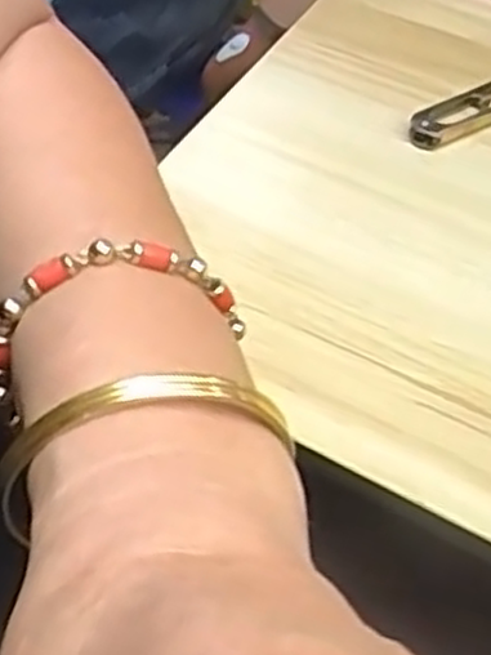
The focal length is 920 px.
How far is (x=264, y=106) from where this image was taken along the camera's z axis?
0.411 m

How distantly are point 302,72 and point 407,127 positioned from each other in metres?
0.063

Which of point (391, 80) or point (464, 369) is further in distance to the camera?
point (391, 80)

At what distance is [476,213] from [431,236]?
2.3 centimetres

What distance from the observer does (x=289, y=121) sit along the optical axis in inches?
15.78

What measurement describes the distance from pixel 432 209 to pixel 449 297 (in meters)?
0.045

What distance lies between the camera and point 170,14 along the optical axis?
2.022 feet

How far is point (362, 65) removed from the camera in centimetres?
42.2

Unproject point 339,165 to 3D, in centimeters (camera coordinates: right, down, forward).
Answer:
(4.0, -6.8, 38.3)

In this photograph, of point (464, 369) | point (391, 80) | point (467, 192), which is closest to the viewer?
point (464, 369)

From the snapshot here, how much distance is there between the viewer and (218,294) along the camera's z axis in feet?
0.758

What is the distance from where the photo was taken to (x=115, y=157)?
9.94 inches

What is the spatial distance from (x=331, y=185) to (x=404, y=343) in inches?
3.24

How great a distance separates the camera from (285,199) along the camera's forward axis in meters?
0.375

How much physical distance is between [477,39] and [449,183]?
0.327 feet

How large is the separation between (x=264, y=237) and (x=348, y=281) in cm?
3.9

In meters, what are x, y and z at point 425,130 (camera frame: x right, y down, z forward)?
(0.077, -0.084, 0.387)

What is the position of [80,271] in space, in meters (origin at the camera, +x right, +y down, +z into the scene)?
(-0.037, -0.013, 0.213)

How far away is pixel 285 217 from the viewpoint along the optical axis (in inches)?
14.49

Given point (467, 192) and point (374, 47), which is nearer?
point (467, 192)

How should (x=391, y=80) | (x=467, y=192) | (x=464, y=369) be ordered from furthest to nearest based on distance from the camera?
(x=391, y=80)
(x=467, y=192)
(x=464, y=369)

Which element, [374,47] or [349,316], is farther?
[374,47]

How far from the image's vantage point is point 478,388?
1.042 ft
